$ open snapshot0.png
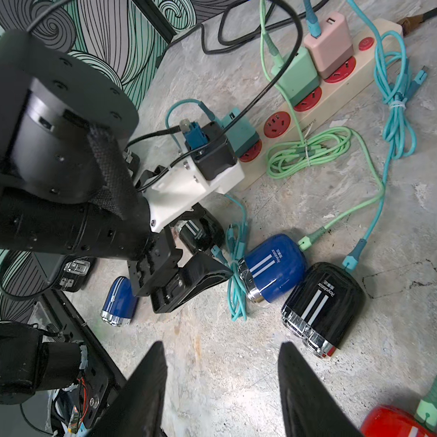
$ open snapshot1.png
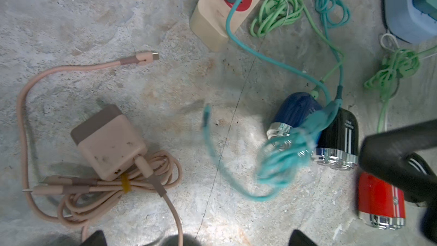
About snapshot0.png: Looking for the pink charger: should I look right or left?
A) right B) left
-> A)
